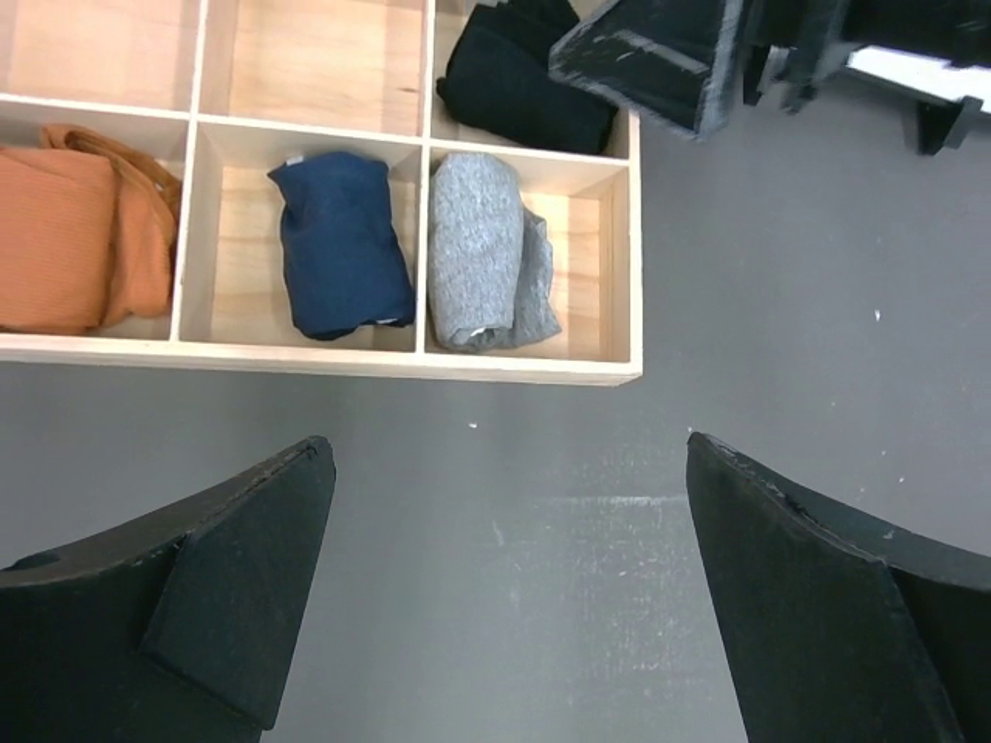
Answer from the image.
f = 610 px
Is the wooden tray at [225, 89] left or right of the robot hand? Left.
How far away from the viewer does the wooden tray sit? 32.8cm, roughly.
